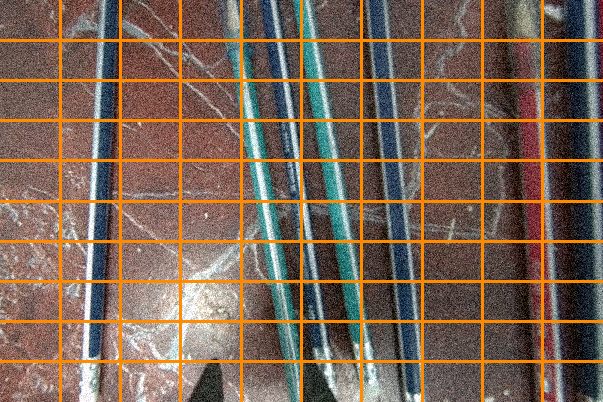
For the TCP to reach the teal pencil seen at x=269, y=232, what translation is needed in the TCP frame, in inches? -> right: 0.1, up: 0.9 and forward: 1.5
